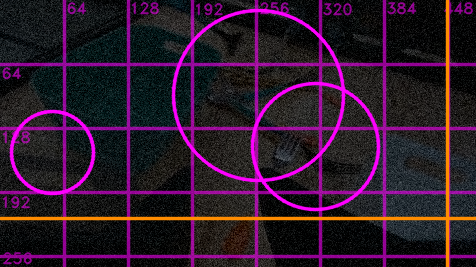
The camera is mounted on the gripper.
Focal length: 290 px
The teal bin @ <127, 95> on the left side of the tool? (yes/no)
Yes
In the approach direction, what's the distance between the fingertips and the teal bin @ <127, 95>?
Around 12.0 inches
